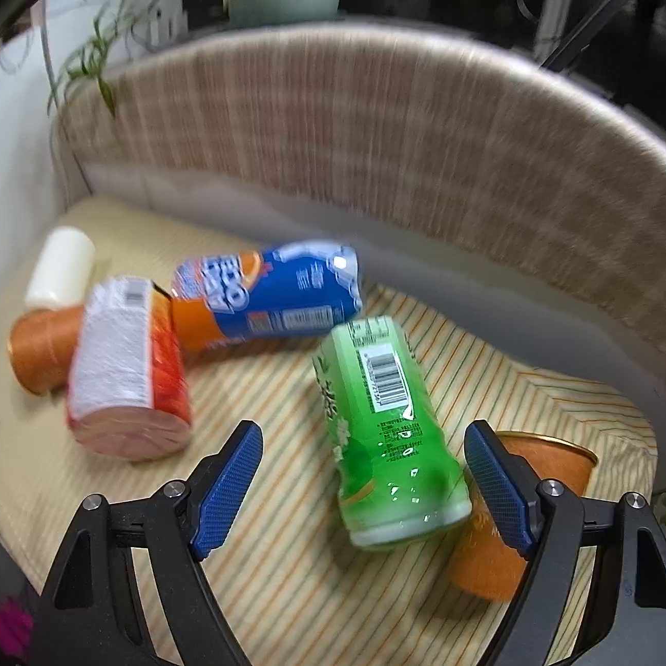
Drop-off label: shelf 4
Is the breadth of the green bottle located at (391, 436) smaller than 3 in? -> yes
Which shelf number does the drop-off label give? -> Shelf 4
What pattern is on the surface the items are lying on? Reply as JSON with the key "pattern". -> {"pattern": "striped"}
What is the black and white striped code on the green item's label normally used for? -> Scanning to identify the product
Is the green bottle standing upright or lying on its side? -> The green bottle is lying on its side.
